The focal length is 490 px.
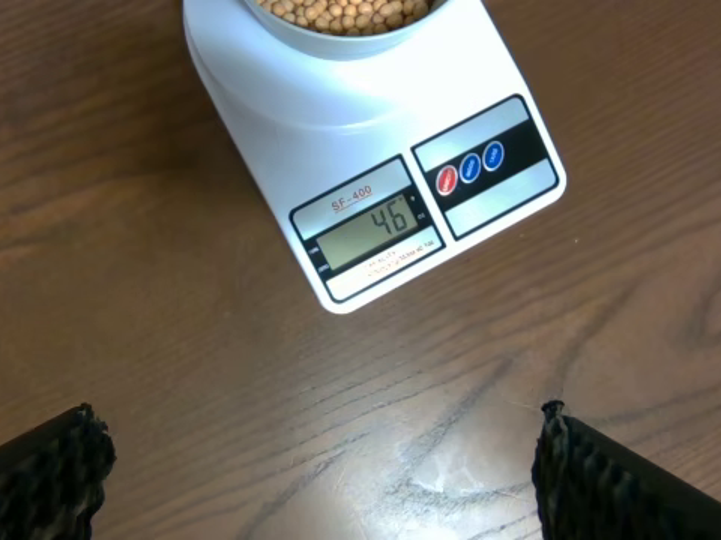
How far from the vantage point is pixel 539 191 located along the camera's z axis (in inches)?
10.68

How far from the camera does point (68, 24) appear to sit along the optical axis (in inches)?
10.25

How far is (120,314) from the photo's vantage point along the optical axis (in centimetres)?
25.9

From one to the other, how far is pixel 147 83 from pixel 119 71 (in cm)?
1.7

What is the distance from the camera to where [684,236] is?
0.976ft

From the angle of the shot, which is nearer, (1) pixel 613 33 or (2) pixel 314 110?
(2) pixel 314 110

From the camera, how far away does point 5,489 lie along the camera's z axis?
0.07 metres

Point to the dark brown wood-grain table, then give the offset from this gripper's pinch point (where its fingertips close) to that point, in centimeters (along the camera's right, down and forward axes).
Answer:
(23, 225), offset (-17.8, -5.8, 15.9)

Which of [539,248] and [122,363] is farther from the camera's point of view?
[539,248]

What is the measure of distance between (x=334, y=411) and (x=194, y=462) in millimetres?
81

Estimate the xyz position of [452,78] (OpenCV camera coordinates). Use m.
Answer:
(0.048, -0.101, 0.260)

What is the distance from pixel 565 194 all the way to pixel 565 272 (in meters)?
0.04

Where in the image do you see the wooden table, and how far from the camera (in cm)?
[23, 272], 25.3 cm

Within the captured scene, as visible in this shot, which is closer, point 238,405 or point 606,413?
point 238,405

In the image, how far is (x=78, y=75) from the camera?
0.854ft

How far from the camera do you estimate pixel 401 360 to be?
0.28 m

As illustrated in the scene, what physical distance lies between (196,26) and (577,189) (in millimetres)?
225

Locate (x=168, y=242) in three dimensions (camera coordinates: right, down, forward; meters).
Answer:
(-0.106, -0.015, 0.263)

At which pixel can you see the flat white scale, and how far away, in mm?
(293, 137), 248 mm

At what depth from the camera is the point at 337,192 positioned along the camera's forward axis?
253 millimetres
